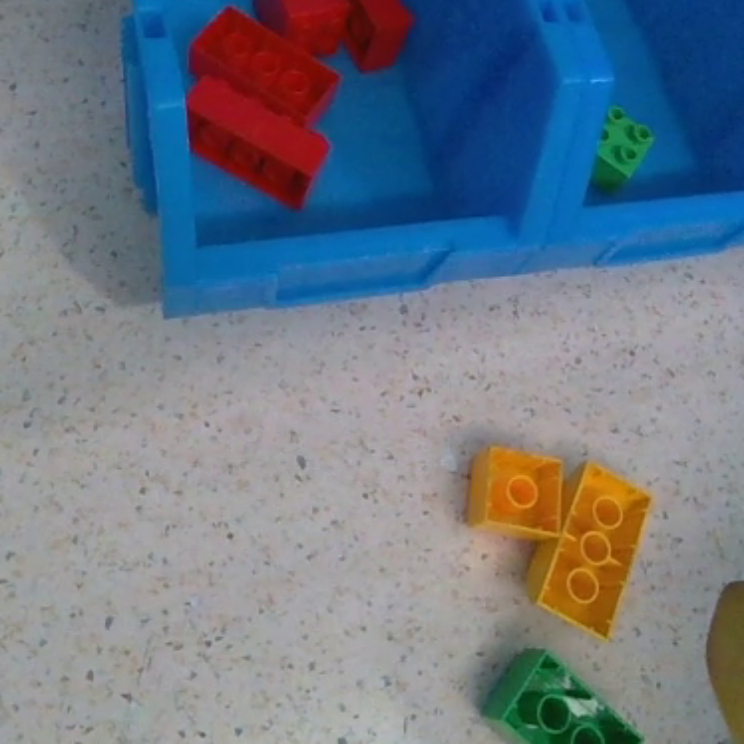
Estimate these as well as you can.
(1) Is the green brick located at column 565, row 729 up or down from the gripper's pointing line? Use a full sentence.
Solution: In the end effector's frame, pointing straight at the green brick located at column 565, row 729 requires the gripper to move down.
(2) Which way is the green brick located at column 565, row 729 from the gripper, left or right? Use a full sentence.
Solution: To center on the green brick located at column 565, row 729, the arm must translate right.
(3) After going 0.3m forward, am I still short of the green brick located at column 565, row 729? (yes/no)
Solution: No
